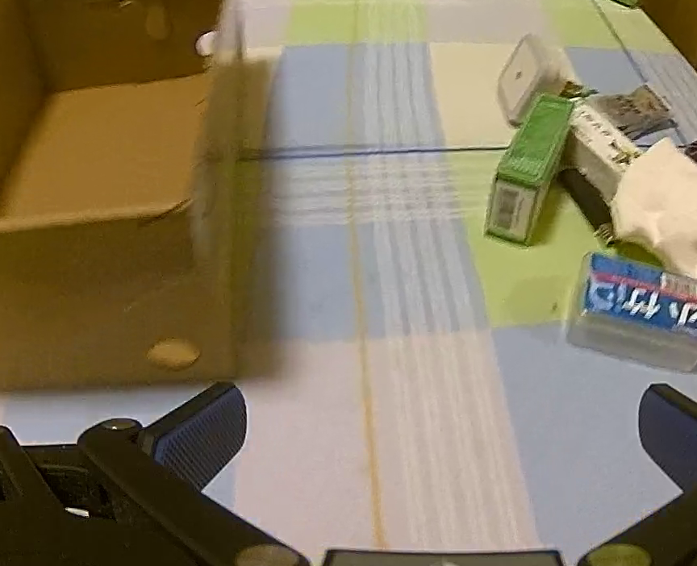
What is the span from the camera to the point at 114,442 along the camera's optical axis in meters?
0.093

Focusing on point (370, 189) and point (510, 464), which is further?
point (370, 189)

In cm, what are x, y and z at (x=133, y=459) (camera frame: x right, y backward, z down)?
(-3.4, -8.8, 2.8)

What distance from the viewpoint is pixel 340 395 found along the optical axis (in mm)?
324

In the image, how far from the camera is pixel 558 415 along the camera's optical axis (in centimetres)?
30.8

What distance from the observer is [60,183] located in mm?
440

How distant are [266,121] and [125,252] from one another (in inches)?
10.78

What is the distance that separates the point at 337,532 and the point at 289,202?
0.772ft

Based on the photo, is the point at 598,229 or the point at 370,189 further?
the point at 370,189

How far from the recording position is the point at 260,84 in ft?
1.724

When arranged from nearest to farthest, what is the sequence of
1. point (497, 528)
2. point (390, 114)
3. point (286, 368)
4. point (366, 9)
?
point (497, 528) → point (286, 368) → point (390, 114) → point (366, 9)

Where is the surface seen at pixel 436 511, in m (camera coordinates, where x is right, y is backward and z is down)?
(0.040, -0.278, 0.112)

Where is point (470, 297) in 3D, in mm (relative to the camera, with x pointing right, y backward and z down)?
(75, -366, 9)

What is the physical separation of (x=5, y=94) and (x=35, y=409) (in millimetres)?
281

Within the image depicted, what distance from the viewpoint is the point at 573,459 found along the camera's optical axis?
0.952 ft

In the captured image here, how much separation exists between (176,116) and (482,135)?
26.0 centimetres

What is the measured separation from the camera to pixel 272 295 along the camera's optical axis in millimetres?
370

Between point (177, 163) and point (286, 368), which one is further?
point (177, 163)

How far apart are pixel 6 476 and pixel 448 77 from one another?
0.520 m

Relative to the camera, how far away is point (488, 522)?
0.892ft

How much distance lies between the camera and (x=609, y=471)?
0.932 ft

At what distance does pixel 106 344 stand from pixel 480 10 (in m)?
0.546

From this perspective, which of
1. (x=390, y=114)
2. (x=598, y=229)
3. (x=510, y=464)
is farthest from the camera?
(x=390, y=114)
